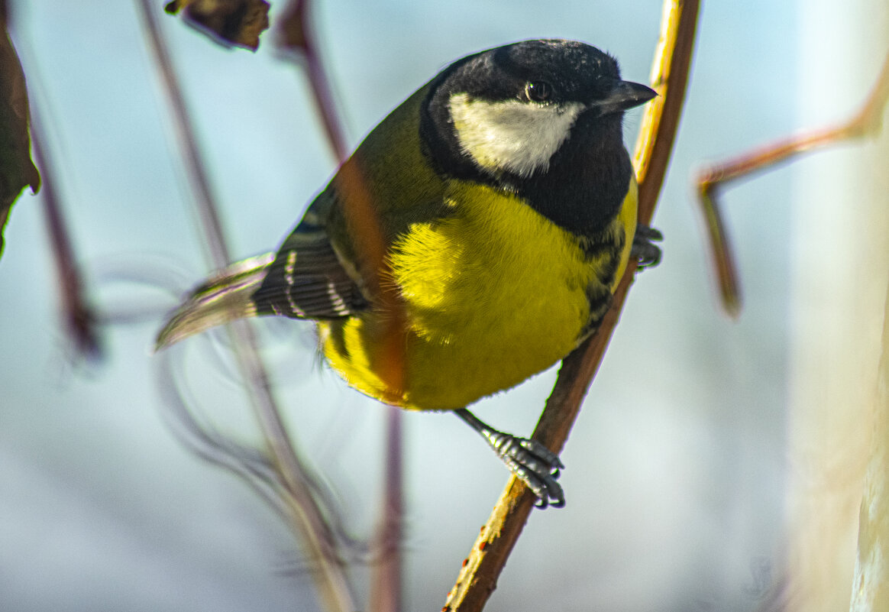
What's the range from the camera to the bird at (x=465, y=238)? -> 27.3 centimeters
